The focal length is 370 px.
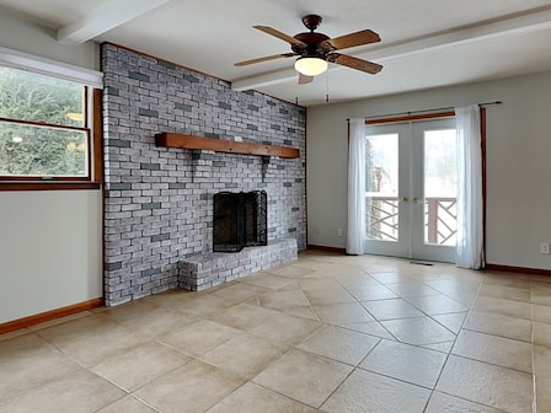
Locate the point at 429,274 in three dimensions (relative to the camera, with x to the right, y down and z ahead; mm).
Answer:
(1885, 829, 4337)

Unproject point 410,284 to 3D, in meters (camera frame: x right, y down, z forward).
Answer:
(1.49, 0.86, 3.94)

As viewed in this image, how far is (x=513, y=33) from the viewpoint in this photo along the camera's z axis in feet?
9.09

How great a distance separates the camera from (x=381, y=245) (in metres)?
5.50

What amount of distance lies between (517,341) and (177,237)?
3.29 meters

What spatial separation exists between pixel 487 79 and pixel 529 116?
67cm

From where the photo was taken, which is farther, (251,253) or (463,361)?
(251,253)

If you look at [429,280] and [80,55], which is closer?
[80,55]

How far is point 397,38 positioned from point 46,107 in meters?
3.11

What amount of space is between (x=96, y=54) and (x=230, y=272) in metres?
2.56

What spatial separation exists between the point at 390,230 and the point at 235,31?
3595 millimetres

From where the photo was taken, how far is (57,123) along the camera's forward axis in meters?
3.31

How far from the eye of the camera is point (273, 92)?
523 cm

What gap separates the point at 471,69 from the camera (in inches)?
157

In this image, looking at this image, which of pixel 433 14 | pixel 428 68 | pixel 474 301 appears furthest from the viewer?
pixel 428 68

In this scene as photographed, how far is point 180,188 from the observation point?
13.7 feet

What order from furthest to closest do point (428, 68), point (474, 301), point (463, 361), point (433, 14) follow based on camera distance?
point (428, 68) → point (474, 301) → point (433, 14) → point (463, 361)

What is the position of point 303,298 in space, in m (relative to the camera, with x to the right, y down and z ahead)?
(0.28, 0.90, 3.60)

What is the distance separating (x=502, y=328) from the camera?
2.69 meters

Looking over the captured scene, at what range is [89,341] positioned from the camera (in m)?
2.76

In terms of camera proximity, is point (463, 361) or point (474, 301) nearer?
point (463, 361)

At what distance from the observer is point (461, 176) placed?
15.1ft

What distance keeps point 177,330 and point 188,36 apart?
8.17 feet
